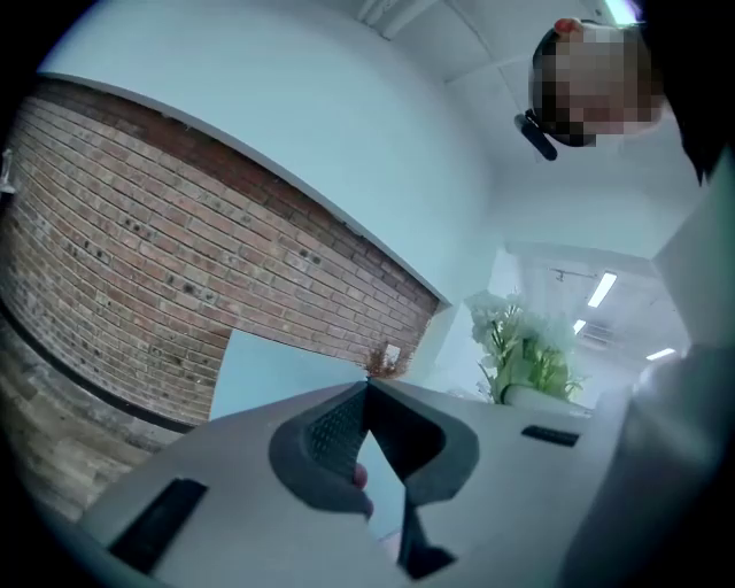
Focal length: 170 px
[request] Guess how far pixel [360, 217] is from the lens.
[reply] 745 millimeters.
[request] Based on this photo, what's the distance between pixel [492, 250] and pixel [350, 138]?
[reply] 1311 millimeters.
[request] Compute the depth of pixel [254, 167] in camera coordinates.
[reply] 564 millimeters.
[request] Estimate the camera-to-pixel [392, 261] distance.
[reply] 1075 millimeters.
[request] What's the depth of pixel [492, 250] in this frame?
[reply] 1228 millimeters.
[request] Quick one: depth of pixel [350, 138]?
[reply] 624 millimeters.
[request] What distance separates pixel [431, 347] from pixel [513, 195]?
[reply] 1713 millimeters.
